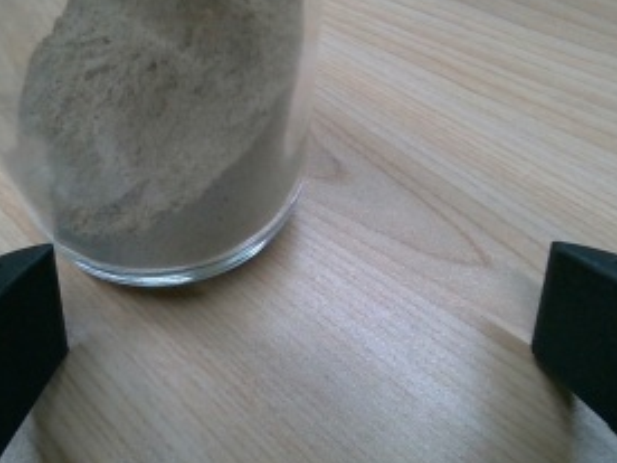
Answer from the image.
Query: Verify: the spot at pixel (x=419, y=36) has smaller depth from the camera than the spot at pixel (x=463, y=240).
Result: no
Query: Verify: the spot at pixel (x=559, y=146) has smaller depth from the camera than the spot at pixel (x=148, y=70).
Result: no
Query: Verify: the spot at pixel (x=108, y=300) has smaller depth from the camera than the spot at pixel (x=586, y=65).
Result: yes
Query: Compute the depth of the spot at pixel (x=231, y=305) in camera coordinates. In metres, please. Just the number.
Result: 0.135
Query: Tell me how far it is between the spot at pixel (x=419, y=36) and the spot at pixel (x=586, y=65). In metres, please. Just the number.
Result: 0.070
